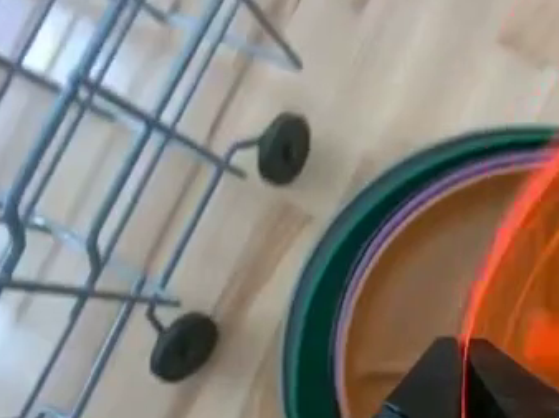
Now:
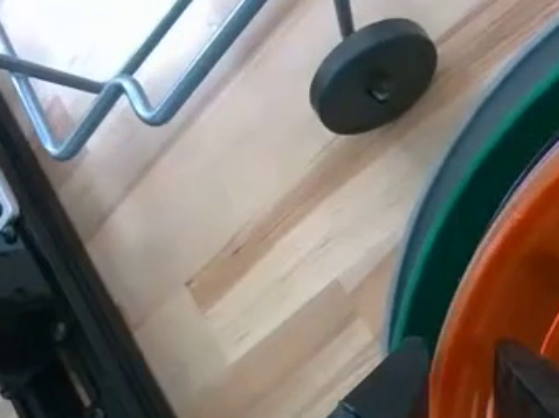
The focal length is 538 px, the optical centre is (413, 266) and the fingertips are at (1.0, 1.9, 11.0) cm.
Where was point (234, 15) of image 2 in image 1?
[104, 348]
